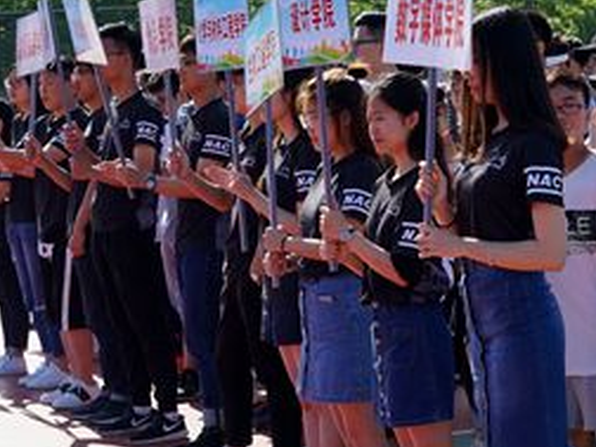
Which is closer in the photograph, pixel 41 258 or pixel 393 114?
pixel 393 114

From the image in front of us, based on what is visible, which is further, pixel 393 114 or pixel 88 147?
pixel 88 147

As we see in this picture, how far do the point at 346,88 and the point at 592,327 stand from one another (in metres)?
1.38

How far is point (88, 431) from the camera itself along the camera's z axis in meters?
10.7

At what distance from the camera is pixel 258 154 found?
332 inches

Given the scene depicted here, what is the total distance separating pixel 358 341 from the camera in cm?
724

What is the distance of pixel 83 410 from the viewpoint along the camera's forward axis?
1101cm

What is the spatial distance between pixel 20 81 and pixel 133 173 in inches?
155

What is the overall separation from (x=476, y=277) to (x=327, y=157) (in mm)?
1206

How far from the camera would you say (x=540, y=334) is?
5784mm

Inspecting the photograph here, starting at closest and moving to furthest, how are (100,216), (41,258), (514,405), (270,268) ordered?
(514,405) < (270,268) < (100,216) < (41,258)

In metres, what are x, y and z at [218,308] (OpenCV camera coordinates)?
(-0.39, 0.43, 9.56)

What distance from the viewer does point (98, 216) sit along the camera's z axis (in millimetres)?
10136

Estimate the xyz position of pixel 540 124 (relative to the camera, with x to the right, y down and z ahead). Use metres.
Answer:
(0.74, -0.30, 5.73)

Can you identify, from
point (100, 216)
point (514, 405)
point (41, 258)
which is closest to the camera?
point (514, 405)

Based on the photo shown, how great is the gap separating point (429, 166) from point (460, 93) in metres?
0.35

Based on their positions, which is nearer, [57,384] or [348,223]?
[348,223]

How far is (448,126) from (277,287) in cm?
98

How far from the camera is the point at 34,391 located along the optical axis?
12.1 m

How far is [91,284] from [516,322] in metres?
5.12

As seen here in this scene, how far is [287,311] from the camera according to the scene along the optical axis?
313 inches

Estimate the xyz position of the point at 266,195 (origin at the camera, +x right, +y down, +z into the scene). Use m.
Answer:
(-0.13, -0.12, 8.02)

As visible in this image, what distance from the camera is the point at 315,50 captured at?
7.34 metres
